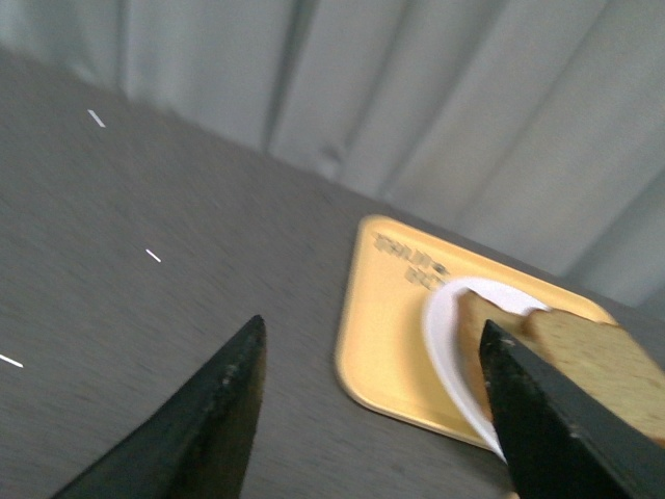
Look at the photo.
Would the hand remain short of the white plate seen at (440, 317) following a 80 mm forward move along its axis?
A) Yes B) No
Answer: A
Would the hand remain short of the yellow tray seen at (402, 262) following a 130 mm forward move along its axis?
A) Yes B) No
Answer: A
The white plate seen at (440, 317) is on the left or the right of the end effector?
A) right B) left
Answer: A
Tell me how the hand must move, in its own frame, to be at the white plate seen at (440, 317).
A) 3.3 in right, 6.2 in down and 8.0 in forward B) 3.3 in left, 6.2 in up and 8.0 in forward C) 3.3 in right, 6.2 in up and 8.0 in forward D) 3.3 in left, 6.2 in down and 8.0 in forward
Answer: A
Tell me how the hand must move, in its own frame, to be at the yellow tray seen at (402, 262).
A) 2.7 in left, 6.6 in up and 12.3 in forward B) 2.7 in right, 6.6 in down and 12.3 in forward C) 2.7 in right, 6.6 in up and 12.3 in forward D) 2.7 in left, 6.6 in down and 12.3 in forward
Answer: B
